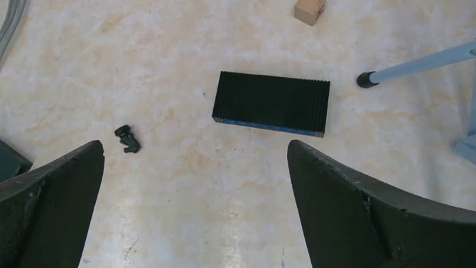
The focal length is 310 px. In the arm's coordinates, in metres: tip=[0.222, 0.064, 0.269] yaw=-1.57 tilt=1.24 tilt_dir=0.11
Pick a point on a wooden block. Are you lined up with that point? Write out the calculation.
Wooden block: at (310, 3)
Going straight down, the gripper lands at: (257, 189)
Gap right in the image ≈ 0.089 m
Gap up in the image ≈ 0.235 m
Image right, in the arm's axes = (cos(yaw), sin(yaw)) = (cos(-1.57), sin(-1.57)) = (0.001, -1.000)
Image up, in the arm's axes = (-sin(yaw), cos(yaw)) = (1.000, 0.001)
Move = gap right × image right + gap up × image up = 0.089 × (0.001, -1.000) + 0.235 × (1.000, 0.001) = (0.235, -0.089) m
New position = tip + move = (0.222, 0.064) + (0.235, -0.089) = (0.457, -0.025) m
Length of the move = √(0.235² + (-0.089)²) = 0.251 m
Lined up (within 0.02 m)? 0.251 ≥ 0.02, so no
